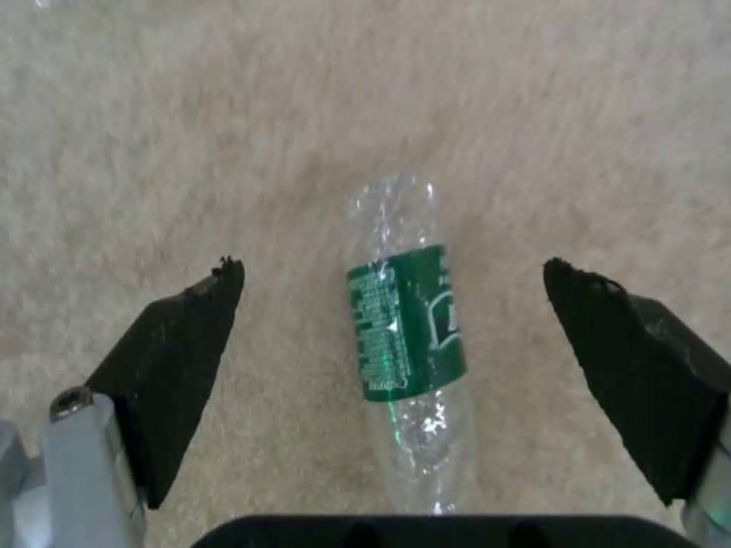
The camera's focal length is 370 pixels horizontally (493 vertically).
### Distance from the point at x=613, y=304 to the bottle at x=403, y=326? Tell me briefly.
~101 mm

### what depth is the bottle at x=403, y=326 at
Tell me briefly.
That's 184 mm.

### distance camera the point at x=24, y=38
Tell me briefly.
Roughly 246 mm.

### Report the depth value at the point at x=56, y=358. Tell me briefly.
225 mm from the camera.

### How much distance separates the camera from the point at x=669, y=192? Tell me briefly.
273 mm.

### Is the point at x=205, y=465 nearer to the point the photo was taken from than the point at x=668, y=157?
Yes

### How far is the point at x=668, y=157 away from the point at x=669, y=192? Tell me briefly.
Roughly 20 mm.

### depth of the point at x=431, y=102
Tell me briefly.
Estimated at 265 mm.

